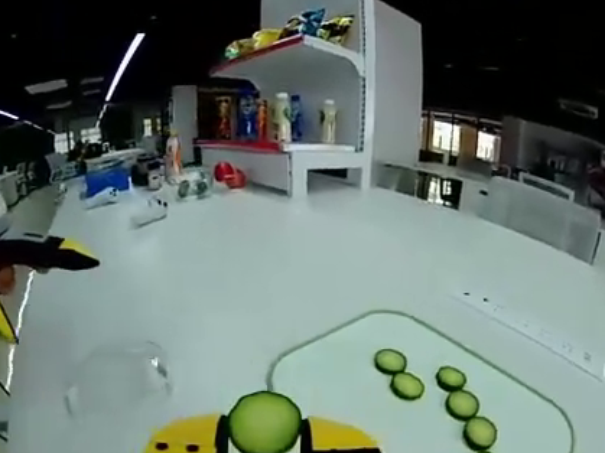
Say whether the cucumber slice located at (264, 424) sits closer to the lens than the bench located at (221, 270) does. yes
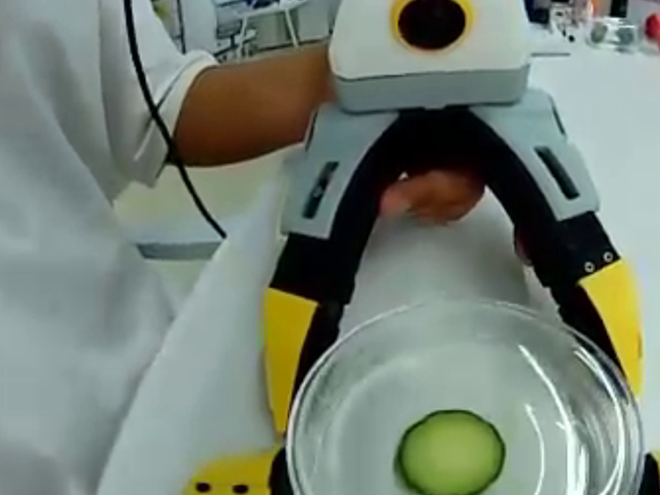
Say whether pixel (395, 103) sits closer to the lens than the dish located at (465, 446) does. no
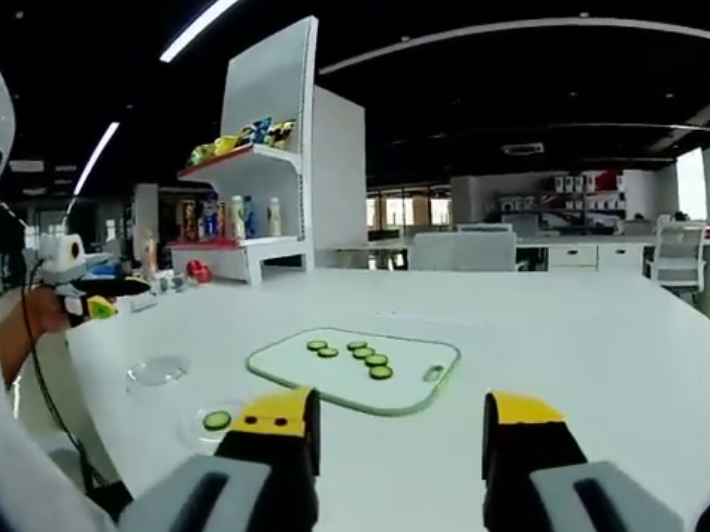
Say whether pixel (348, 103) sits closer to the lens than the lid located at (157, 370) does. no
